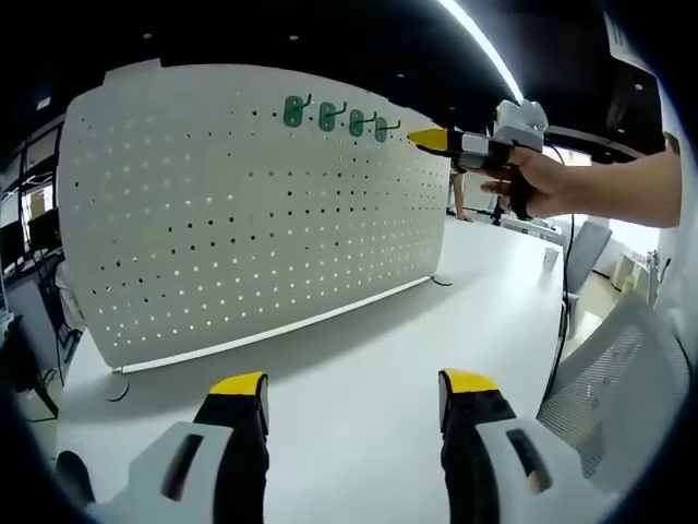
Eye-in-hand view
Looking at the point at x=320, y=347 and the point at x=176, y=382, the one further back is the point at x=320, y=347.
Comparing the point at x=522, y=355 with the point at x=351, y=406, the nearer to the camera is the point at x=351, y=406.
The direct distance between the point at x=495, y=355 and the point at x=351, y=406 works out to 237 millimetres.
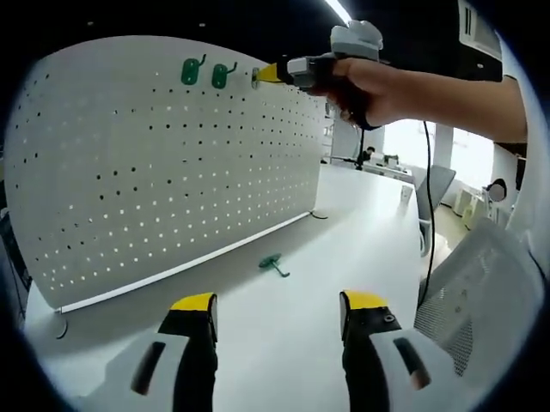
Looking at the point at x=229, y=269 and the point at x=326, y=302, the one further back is the point at x=229, y=269.
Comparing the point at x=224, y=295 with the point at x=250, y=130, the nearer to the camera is the point at x=224, y=295.
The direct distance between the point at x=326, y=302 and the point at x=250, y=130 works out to 311 millimetres.
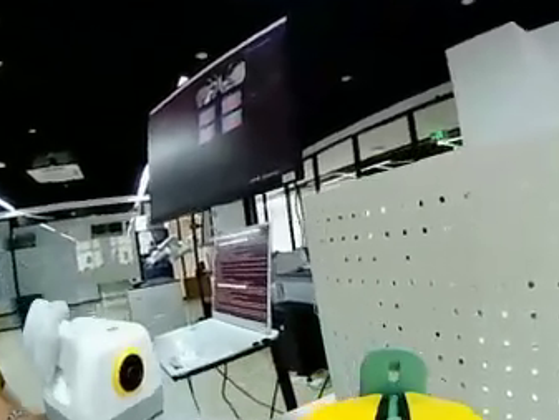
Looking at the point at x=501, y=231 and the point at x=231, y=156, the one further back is the point at x=231, y=156.
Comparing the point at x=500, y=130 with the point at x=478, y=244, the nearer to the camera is the point at x=478, y=244.
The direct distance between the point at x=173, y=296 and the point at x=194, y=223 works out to 993 millimetres.
